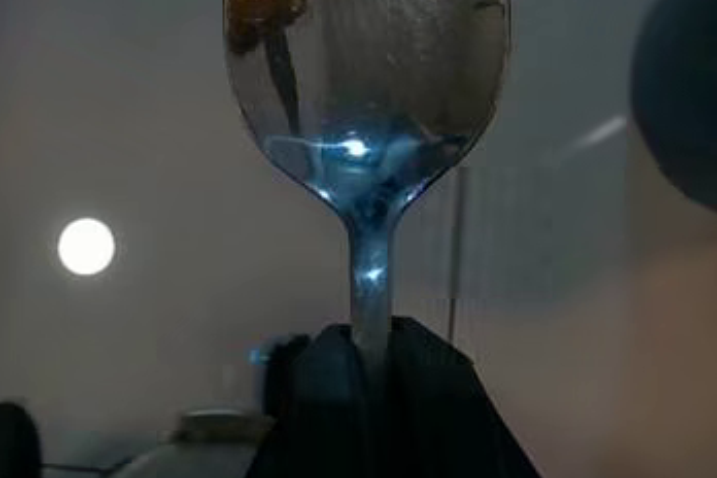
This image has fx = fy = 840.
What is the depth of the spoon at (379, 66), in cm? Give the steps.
True size ≈ 3.9 cm
Endpoints: (227, 66), (505, 66)
Size in the image = 505 − 227 = 278 px
Distance = focal length × true size ÷ size in the image = 840 × 3.9 ÷ 278 = 11.8 cm
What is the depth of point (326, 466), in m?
0.076
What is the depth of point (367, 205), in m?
0.115
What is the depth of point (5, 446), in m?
0.633
